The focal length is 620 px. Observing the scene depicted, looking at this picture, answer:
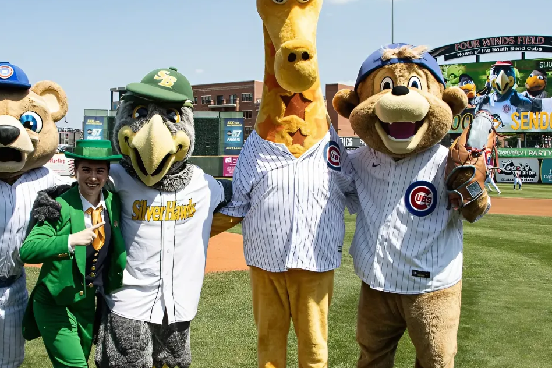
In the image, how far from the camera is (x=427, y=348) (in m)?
3.69

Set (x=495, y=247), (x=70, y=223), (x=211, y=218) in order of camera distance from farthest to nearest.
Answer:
(x=495, y=247)
(x=211, y=218)
(x=70, y=223)

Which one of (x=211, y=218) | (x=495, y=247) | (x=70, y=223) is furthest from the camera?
(x=495, y=247)

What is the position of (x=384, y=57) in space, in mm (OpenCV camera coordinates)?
(665, -778, 3869)

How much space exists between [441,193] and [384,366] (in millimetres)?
1169

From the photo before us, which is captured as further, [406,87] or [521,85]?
[521,85]

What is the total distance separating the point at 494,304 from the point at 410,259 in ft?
12.4

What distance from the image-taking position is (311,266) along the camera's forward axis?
12.0ft

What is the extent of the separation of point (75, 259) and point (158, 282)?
505mm

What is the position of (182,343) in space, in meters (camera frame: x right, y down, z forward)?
(-0.54, 0.91, 3.54)

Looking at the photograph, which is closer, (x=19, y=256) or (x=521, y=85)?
(x=19, y=256)

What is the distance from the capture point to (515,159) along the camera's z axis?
31.8 meters

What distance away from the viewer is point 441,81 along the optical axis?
155 inches

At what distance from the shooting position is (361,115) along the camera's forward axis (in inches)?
146

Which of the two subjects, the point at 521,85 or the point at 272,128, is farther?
the point at 521,85

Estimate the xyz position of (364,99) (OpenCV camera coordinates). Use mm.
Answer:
(553, -533, 3957)

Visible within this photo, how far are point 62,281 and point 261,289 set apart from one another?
4.08 feet

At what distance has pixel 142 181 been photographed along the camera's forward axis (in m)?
3.45

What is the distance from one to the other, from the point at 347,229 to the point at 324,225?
825 centimetres

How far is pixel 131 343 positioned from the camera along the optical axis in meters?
3.35

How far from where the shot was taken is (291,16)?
12.7ft

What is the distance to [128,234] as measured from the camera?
3.45m

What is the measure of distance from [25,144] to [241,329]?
3.23 metres
